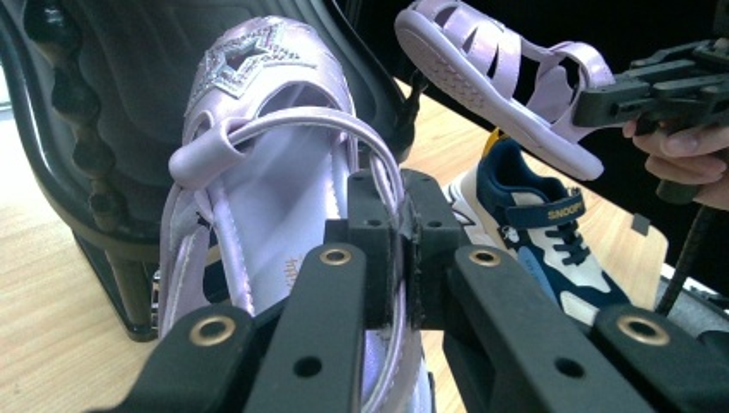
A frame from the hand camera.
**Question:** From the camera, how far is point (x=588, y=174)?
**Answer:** 25.7 centimeters.

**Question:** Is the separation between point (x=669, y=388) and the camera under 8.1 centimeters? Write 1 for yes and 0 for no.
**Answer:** 1

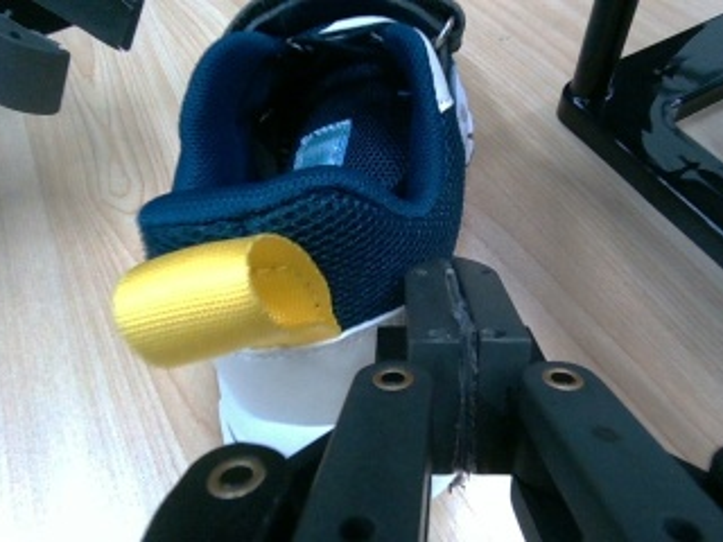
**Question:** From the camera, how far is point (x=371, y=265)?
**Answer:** 10.2 centimeters.

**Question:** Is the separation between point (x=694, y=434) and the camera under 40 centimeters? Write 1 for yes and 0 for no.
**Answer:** 1

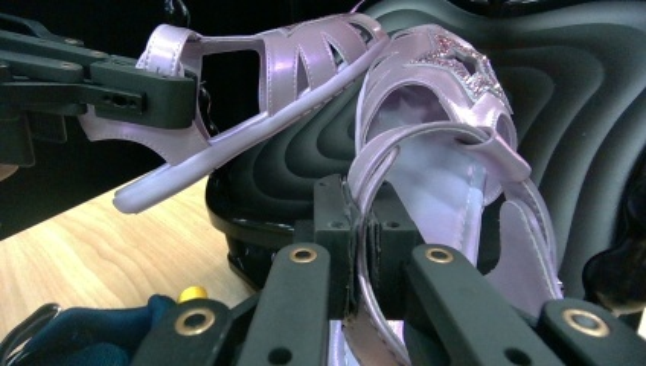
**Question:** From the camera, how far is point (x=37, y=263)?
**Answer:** 35.3 centimeters.

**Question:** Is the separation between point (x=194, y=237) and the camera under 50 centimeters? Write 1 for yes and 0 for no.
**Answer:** 1

